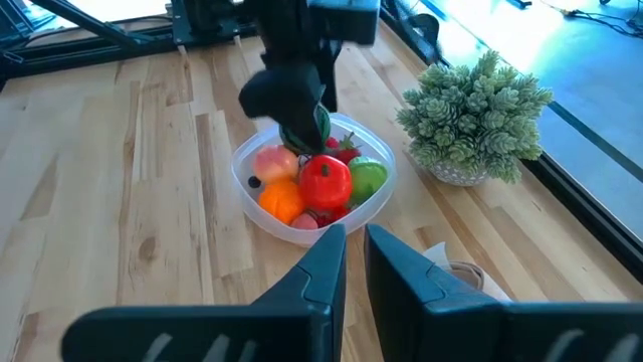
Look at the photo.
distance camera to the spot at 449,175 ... 16.1 inches
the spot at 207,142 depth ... 19.4 inches
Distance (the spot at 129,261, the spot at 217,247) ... 3.9 inches
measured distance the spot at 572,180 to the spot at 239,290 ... 17.2 inches
